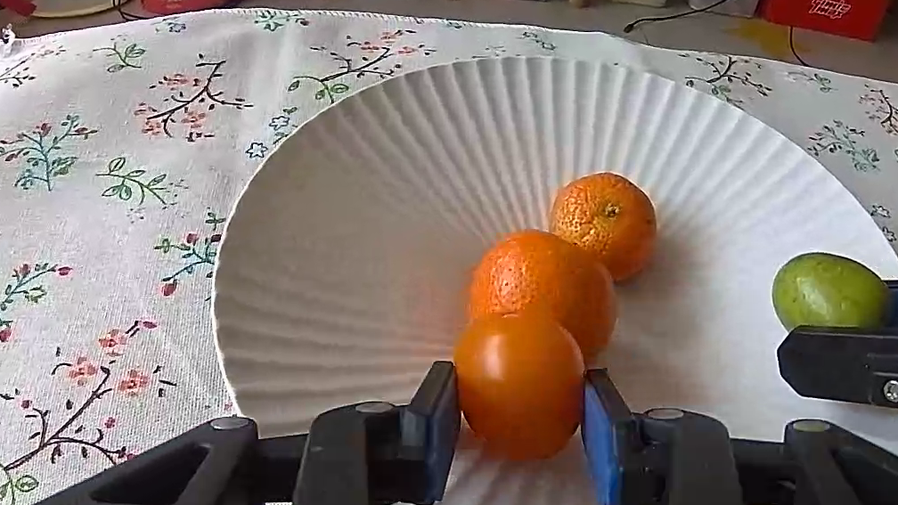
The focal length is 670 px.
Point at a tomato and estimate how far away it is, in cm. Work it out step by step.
Pixel: (517, 365)
Edge pixels: (516, 315), (526, 459)
Apparent size = √((526 - 516)² + (459 - 315)²) = 144 px
Physical size ≈ 3.4 cm
Distance from the camera = focal length · physical size / apparent size = 670 · 3.4 / 144 = 15.8 cm
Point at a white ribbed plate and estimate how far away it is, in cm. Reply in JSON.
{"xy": [358, 232], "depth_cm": 20.3}
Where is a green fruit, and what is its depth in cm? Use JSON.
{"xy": [818, 289], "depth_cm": 15.7}
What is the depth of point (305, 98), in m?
0.29
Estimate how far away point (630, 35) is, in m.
1.10
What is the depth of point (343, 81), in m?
0.30
